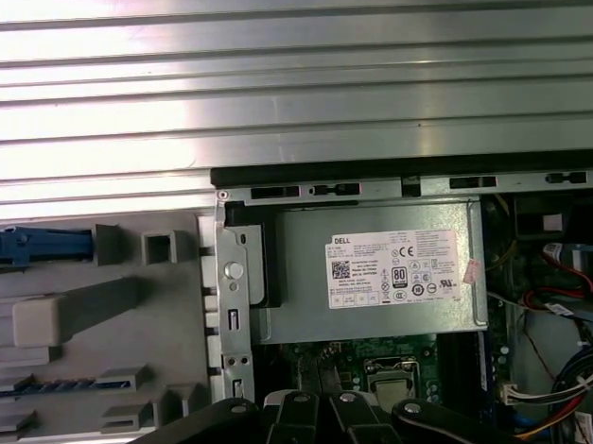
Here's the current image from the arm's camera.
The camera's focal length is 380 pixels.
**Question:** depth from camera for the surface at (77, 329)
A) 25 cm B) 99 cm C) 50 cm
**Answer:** A)

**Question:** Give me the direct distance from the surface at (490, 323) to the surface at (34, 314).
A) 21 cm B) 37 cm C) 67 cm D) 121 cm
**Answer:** B)

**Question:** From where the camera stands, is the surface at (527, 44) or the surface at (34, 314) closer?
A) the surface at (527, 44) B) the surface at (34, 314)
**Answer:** B)

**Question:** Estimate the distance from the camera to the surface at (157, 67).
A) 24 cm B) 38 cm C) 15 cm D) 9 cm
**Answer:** B)

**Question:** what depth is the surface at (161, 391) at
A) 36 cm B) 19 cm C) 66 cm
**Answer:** A)

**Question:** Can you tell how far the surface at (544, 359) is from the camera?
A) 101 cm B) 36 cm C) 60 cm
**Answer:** B)

